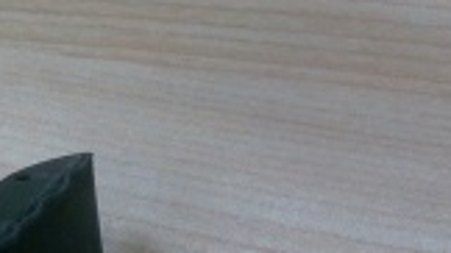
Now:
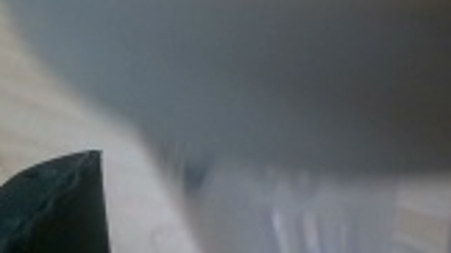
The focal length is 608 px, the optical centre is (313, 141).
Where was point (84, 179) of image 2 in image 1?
on the gripper
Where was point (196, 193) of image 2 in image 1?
out of view
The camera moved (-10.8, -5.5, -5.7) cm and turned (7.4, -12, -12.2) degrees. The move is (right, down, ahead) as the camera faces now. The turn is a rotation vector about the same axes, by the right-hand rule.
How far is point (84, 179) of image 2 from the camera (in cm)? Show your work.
Match in image 1: it moves with the camera, so can't triangulate
Estimated depth ≈ 8.1 cm
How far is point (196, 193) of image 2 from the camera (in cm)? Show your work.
Match in image 1: out of view, so can't triangulate
Estimated depth ≈ 21.0 cm
